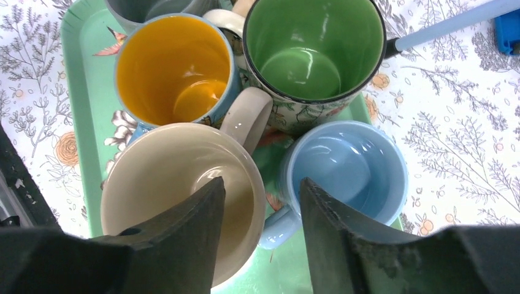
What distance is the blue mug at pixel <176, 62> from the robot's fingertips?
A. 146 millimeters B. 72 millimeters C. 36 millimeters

A.

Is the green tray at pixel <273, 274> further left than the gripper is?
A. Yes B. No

B.

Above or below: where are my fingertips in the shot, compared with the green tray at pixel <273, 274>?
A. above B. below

A.

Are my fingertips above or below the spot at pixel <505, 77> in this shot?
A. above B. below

B.

